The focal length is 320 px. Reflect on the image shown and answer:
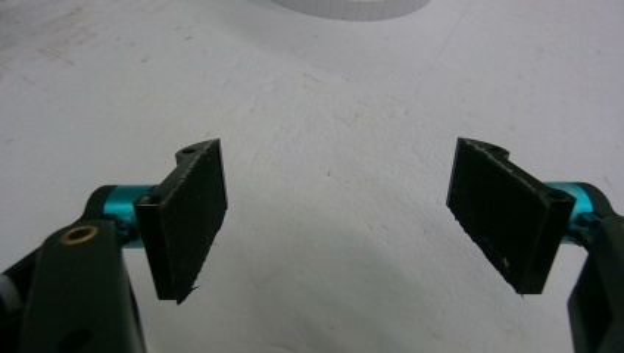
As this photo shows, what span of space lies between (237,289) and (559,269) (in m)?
0.132

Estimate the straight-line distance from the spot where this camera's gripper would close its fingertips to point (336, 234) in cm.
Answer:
2.9

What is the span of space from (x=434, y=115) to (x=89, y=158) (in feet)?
0.594

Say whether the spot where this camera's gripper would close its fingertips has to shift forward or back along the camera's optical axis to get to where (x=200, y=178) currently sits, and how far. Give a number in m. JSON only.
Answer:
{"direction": "back", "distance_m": 0.021}

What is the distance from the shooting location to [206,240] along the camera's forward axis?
3.72 inches

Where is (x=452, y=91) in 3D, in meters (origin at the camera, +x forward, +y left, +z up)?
(0.195, -0.087, 0.052)

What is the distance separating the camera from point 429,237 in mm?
138

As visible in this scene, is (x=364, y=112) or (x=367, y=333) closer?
(x=367, y=333)

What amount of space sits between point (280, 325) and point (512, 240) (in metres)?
0.080

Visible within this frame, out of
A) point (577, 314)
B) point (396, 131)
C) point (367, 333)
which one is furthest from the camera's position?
point (396, 131)

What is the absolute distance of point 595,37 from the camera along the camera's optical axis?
24.5 cm

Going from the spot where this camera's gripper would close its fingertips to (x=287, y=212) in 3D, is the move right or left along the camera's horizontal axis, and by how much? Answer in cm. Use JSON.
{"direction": "left", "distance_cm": 1.9}

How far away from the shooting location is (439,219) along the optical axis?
0.143 meters

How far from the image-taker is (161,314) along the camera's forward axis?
0.114 meters

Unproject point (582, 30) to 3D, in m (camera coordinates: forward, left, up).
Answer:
(0.251, -0.214, 0.116)

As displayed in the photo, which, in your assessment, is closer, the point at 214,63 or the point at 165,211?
the point at 165,211

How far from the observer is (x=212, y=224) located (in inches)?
3.90

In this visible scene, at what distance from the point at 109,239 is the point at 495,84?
0.726 ft

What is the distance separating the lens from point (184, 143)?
6.27 inches

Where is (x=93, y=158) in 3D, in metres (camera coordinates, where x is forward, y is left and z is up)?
(0.151, 0.104, 0.009)

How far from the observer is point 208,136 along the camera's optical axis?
163 millimetres

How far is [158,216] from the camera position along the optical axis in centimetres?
6.9

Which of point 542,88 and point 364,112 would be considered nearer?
point 364,112

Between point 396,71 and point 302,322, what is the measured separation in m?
0.159

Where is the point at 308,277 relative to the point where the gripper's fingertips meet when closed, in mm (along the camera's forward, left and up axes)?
(13, 10, -31)

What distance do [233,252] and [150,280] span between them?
0.032 m

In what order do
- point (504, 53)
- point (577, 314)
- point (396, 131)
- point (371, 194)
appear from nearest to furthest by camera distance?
point (577, 314), point (371, 194), point (396, 131), point (504, 53)
